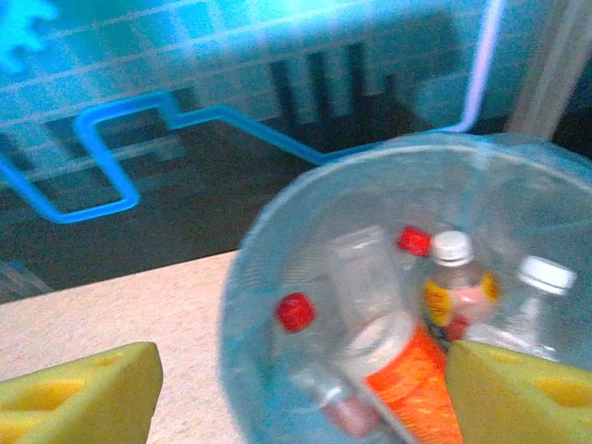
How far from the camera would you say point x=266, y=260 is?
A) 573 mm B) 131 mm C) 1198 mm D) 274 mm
D) 274 mm
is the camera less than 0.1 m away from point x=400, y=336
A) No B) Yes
A) No
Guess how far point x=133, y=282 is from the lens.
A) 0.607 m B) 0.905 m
A) 0.607 m
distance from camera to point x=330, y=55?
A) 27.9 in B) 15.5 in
B) 15.5 in
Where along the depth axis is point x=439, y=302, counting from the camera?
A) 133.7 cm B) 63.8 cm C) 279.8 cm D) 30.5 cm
D) 30.5 cm
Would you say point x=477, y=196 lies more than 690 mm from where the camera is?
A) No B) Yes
A) No
